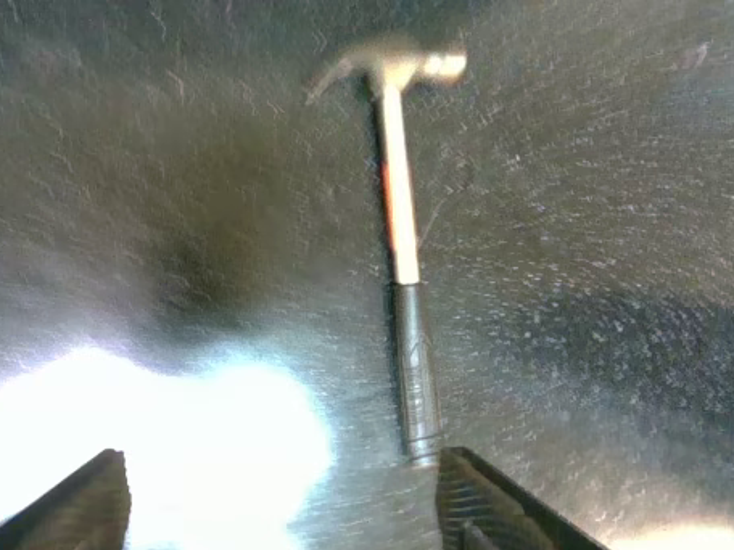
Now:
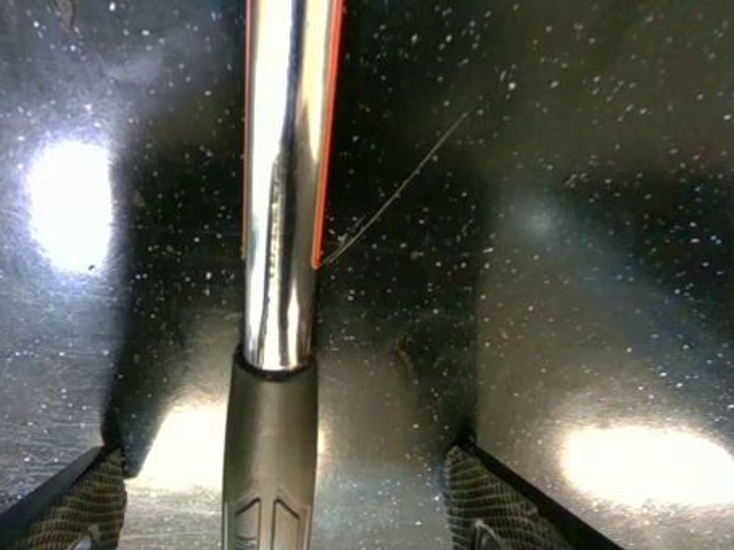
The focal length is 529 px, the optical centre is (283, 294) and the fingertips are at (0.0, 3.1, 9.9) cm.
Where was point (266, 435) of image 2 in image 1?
[413, 312]
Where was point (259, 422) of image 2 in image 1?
[410, 306]
